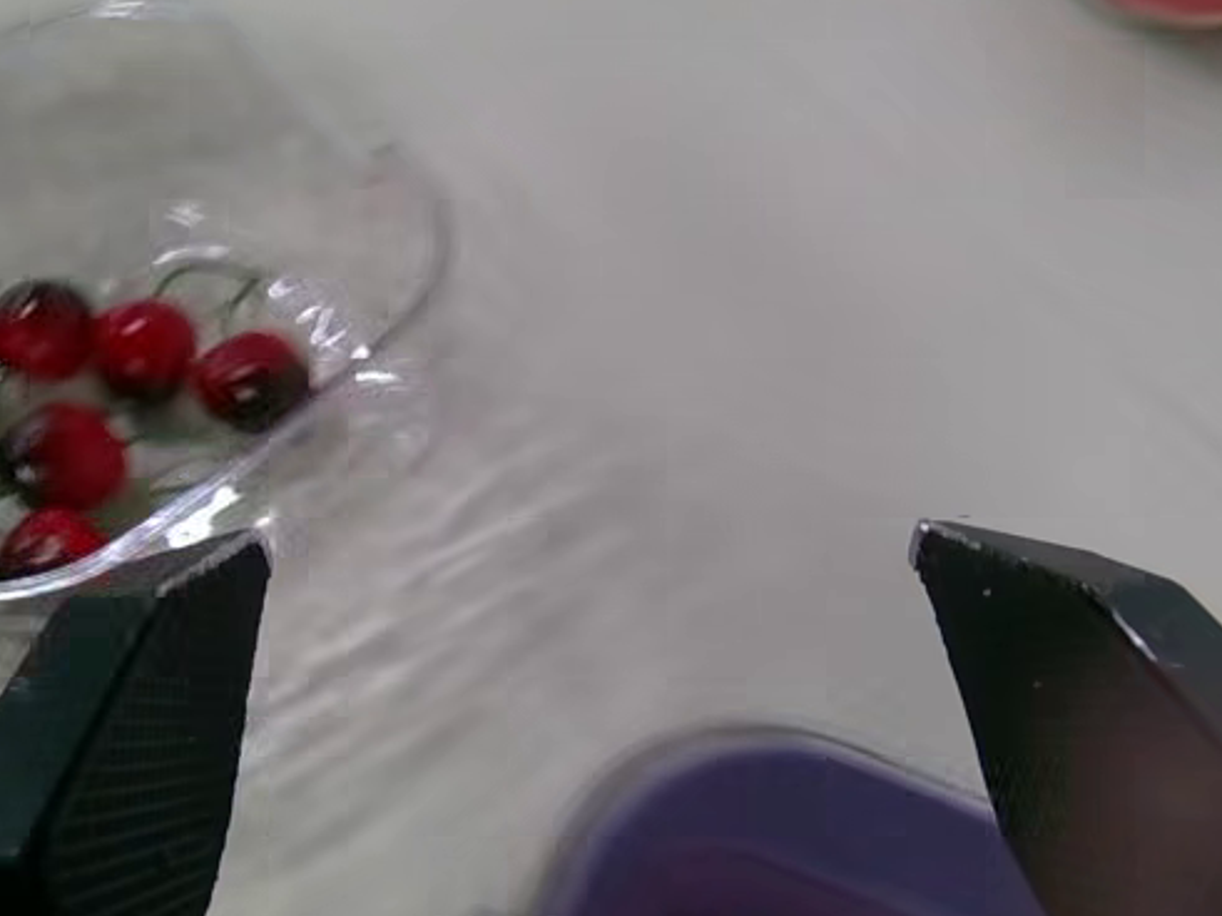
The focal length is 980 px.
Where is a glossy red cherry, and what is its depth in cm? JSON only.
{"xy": [41, 322], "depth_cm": 27.7}
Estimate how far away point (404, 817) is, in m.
0.225
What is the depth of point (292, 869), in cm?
21.9
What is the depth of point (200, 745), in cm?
8.0
